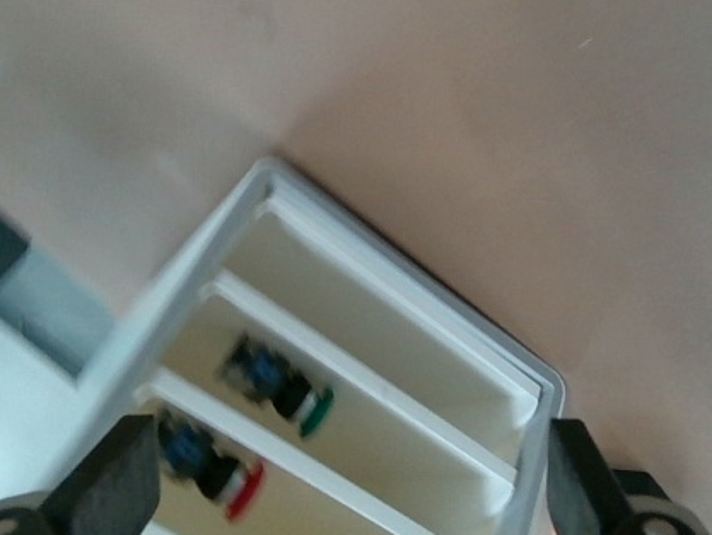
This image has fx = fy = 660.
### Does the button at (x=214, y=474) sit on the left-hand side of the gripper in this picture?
Yes.

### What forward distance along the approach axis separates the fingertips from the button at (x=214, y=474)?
9.0 in.

